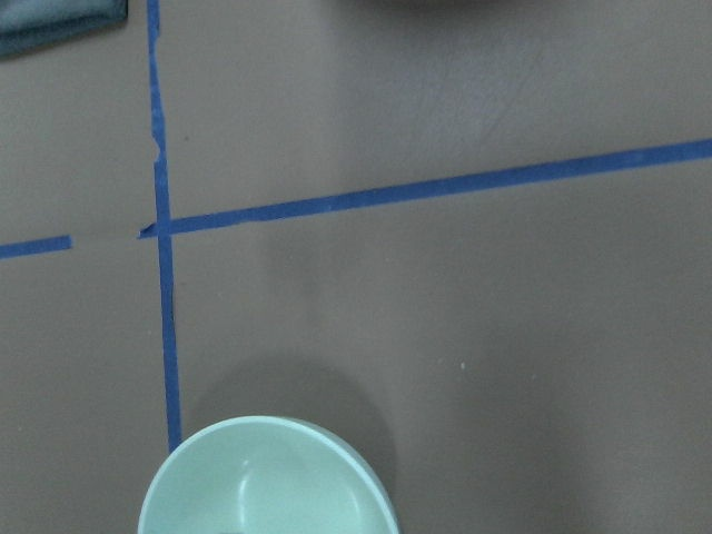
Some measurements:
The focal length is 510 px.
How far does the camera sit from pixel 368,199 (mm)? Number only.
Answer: 305
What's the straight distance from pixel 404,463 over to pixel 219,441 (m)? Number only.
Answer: 0.103
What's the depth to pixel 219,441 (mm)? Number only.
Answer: 273
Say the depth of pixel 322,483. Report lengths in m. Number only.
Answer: 0.294
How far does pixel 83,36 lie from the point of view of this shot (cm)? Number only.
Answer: 36.0
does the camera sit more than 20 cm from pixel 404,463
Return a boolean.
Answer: true
